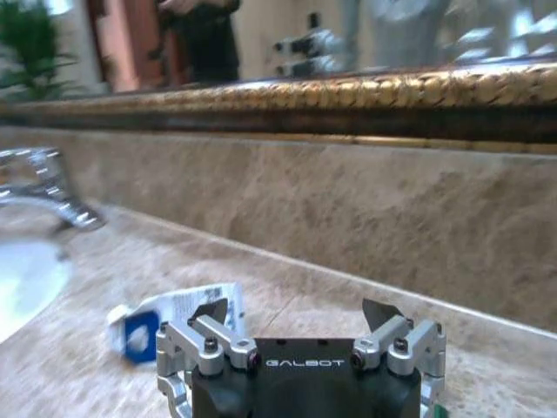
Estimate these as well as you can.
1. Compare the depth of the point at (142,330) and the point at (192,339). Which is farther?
the point at (142,330)
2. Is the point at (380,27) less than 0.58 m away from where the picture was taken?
nope
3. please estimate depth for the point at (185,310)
0.279 m
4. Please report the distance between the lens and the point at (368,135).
0.299 m
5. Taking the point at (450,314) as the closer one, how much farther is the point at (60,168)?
0.248 m
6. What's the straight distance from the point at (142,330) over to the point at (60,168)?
0.417 m
